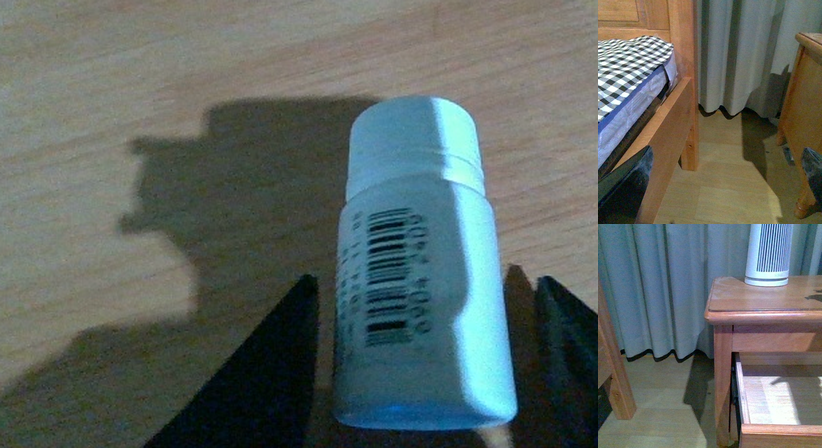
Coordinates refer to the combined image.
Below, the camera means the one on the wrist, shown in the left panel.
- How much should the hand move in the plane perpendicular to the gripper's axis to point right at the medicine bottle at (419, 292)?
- Move 0.1 cm left and 1.2 cm up.
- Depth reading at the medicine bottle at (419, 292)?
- The camera is 8.4 cm from the medicine bottle at (419, 292).
